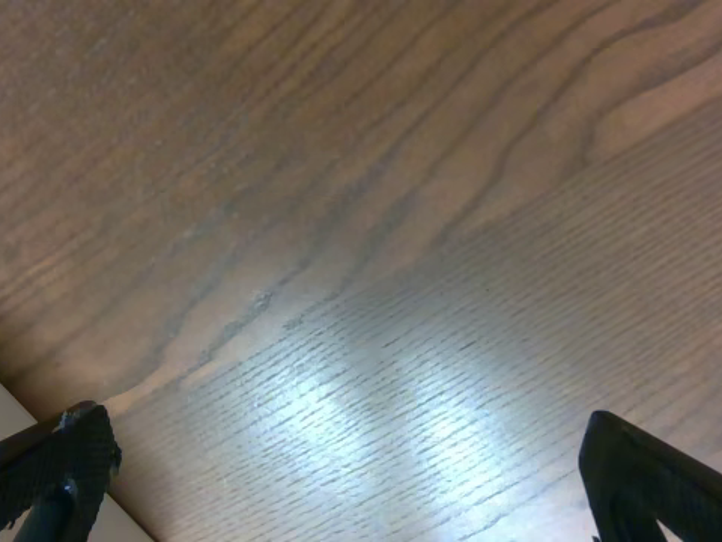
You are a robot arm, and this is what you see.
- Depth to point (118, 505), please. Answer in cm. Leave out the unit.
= 26.9
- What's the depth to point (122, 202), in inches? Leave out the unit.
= 8.5
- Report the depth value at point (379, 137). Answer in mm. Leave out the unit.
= 211
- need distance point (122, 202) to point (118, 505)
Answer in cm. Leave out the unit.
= 17.5
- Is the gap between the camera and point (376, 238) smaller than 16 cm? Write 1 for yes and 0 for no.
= 0
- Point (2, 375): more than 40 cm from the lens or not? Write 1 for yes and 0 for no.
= 0
